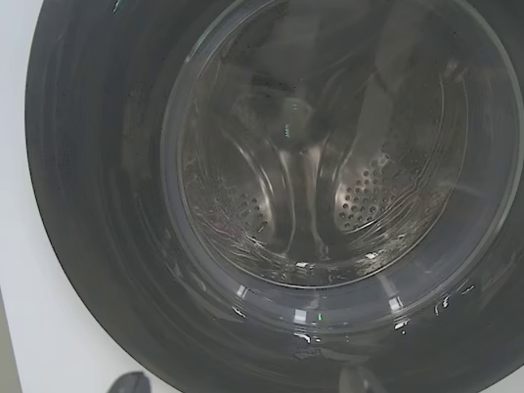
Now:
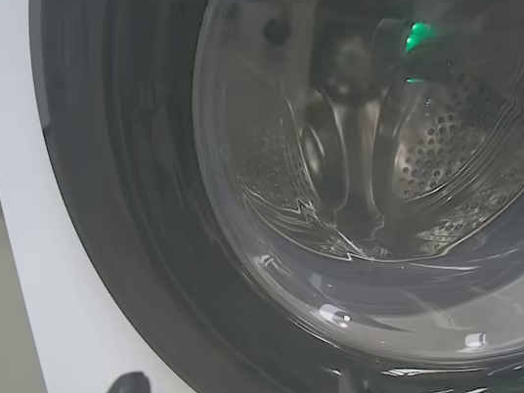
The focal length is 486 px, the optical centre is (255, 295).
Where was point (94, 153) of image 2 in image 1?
[78, 196]
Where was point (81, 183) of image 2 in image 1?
[66, 220]
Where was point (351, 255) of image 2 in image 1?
[299, 280]
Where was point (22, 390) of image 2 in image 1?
out of view
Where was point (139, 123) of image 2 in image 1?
[116, 172]
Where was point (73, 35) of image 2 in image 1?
[64, 104]
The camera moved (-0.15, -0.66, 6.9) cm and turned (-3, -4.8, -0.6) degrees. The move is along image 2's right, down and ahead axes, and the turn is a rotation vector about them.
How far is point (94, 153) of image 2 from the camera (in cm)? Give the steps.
In image 1: (78, 196)
Lens distortion: small
With the camera's turn undone = (78, 196) rotated by (3, 4.8, 0.6) degrees = (122, 171)
Disparity in x = 122 - 94 = 28 px
Pixels from centre = 122 - 255 = -133 px
Depth = (focal length × move right - pixels from centre × move ahead) / disparity = (486 × (-0.15) - (-133) × 6.9) / 28 = (-72.9 - (-917.7)) / 28 = 844.8 / 28 = 30.2 cm
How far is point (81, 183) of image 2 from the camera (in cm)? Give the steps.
In image 1: (66, 220)
Lens distortion: small
With the camera's turn undone = (66, 220) rotated by (3, 4.8, 0.6) degrees = (111, 194)
Disparity in x = 111 - 81 = 30 px
Pixels from centre = 111 - 255 = -144 px
Depth = (focal length × move right - pixels from centre × move ahead) / disparity = (486 × (-0.15) - (-144) × 6.9) / 30 = (-72.9 - (-993.6)) / 30 = 920.7 / 30 = 30.7 cm
